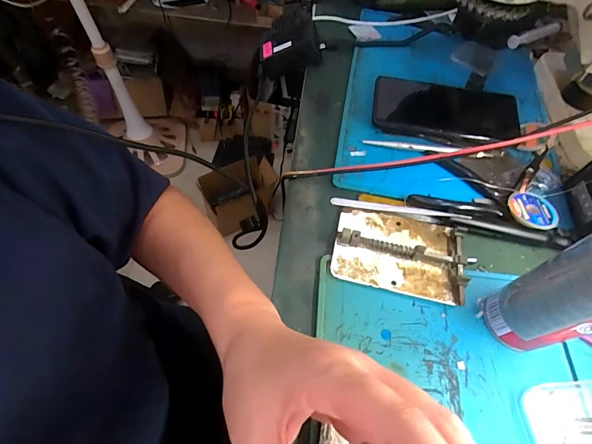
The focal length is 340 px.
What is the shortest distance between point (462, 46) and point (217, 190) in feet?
2.61

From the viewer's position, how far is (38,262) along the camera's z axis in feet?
0.61

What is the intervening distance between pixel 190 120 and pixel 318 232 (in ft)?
3.98

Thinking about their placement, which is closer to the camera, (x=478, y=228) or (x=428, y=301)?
(x=428, y=301)

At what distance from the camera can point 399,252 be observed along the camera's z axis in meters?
0.31

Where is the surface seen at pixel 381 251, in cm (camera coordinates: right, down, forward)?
(7.9, 2.8, 31.7)

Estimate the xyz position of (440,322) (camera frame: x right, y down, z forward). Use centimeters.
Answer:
(12.3, 8.5, 29.1)

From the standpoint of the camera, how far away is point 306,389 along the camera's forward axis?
155 millimetres

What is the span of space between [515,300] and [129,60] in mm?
1428

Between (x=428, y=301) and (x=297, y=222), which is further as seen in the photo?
(x=297, y=222)

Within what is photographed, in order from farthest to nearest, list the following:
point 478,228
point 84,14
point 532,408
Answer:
point 84,14 → point 478,228 → point 532,408

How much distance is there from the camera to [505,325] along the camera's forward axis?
0.27 m

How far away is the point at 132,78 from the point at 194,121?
10.29 inches

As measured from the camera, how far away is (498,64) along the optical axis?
47.8 cm

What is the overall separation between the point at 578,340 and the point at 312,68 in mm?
412

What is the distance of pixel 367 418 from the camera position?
0.14 meters

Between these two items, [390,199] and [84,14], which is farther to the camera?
[84,14]

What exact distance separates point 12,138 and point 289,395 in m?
0.19

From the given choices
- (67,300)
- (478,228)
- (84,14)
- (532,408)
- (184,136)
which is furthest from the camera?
(184,136)

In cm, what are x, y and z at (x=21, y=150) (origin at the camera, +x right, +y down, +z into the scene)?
(-14.7, -3.8, 18.4)

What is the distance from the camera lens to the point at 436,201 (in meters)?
0.34

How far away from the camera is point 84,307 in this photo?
217mm

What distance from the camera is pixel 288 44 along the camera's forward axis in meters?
0.45
